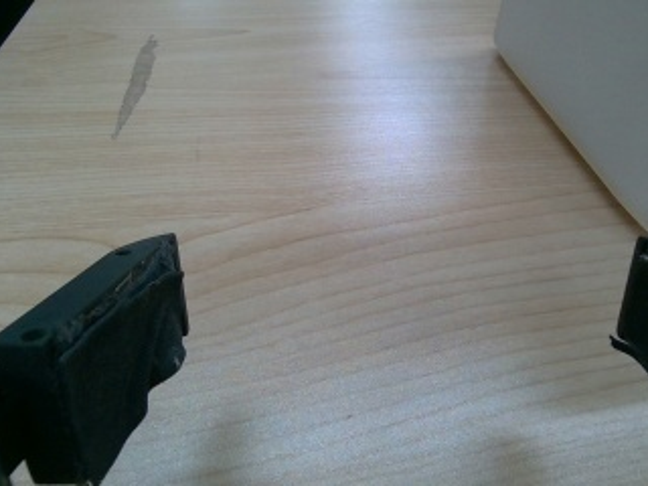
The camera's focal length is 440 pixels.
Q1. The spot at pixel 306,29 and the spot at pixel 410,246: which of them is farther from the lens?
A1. The spot at pixel 306,29.

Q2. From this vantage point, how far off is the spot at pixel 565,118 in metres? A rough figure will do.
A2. Roughly 0.19 meters.

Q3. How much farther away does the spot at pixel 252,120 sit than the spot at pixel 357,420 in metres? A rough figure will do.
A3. Roughly 0.09 meters.

